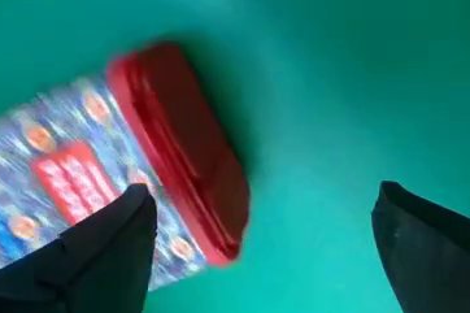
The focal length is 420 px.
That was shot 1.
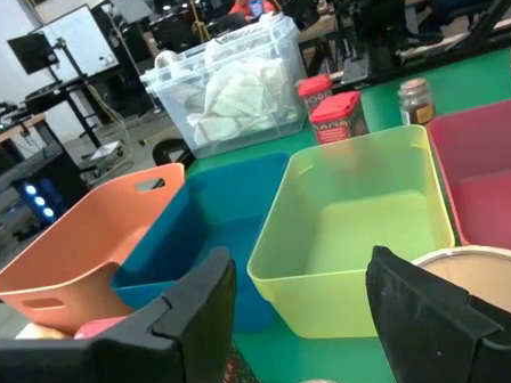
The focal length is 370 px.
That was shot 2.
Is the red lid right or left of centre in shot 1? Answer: Left.
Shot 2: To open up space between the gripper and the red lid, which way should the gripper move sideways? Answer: Left.
